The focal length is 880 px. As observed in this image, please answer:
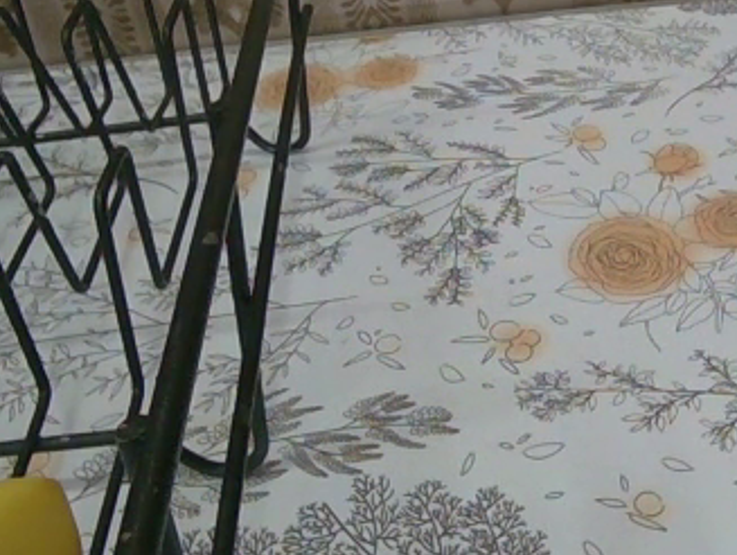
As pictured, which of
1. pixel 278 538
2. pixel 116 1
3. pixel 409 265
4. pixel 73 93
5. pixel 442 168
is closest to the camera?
pixel 278 538

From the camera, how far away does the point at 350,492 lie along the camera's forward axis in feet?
0.815

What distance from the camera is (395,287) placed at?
0.988 ft

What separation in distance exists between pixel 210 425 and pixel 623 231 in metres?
0.149

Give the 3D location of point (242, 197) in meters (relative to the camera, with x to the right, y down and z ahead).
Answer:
(-0.048, -0.032, 0.350)

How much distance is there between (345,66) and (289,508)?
8.91 inches

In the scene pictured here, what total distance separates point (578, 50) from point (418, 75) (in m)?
0.074

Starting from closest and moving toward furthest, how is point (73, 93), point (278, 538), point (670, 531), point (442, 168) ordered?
point (670, 531) < point (278, 538) < point (442, 168) < point (73, 93)

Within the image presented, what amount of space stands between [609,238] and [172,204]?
0.555 feet

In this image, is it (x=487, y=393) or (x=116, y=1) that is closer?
(x=487, y=393)

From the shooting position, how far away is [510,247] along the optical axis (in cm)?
30.5

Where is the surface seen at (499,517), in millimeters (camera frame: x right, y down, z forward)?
(35, 62, 234)

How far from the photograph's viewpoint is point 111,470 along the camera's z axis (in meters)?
0.264

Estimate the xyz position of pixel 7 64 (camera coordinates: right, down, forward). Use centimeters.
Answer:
(-19.1, -11.5, 49.2)

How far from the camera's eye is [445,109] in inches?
14.63

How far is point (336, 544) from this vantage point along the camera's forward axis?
238 mm

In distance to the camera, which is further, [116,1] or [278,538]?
[116,1]

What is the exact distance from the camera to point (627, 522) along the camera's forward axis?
0.225m

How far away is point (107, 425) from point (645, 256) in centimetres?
17.7

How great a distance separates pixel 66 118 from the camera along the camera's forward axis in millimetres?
415

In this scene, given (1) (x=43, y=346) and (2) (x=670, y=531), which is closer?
(2) (x=670, y=531)

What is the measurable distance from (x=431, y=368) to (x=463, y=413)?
0.020 meters

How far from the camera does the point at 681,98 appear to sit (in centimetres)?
34.9
